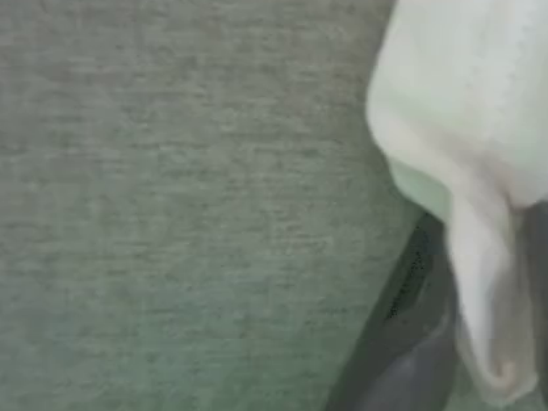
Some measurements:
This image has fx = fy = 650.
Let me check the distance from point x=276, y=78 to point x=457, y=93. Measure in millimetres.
25
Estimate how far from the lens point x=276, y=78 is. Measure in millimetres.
93
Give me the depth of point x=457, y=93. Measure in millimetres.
86
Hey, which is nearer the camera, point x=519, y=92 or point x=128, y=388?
point x=519, y=92
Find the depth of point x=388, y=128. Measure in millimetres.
88
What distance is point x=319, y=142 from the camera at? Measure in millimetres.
93
